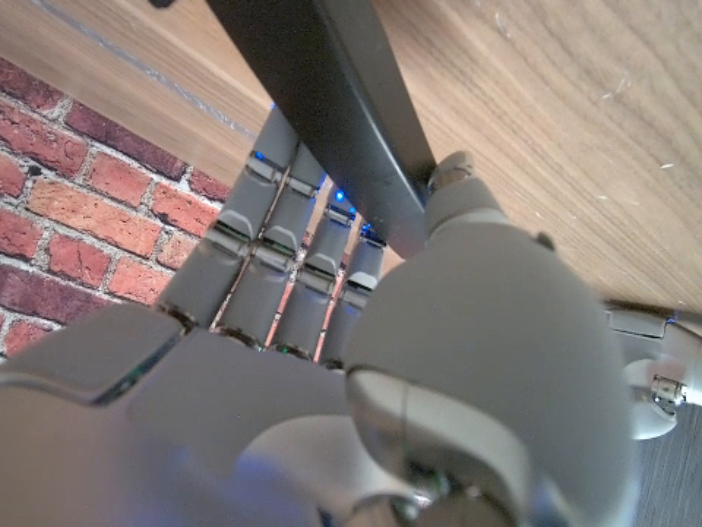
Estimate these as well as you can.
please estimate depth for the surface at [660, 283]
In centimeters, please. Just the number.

33.1

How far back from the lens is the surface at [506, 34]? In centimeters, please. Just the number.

16.6

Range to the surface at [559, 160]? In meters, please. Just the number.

0.231

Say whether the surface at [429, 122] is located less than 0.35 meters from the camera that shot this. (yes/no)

Yes.

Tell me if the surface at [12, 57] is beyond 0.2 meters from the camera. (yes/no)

Yes.

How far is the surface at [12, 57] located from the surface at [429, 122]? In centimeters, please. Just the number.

58.3

